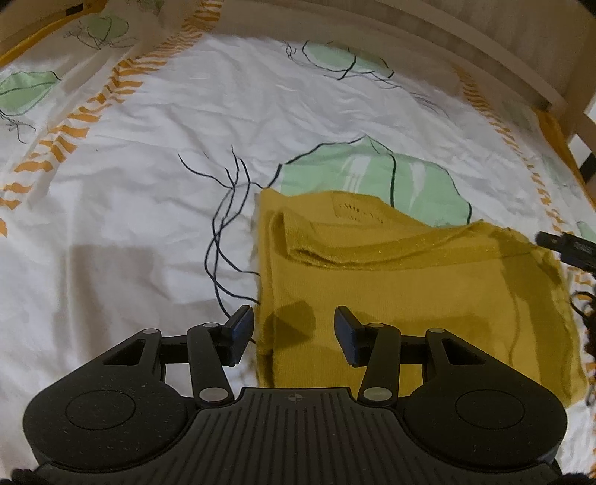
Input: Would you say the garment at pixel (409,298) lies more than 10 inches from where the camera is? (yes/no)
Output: no
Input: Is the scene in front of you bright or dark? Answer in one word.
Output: Bright
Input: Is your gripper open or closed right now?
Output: Open
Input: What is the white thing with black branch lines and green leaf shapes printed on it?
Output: A bed sheet
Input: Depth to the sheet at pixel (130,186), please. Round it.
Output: Maybe 8 inches.
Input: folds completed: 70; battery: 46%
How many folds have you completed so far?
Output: 70 folds
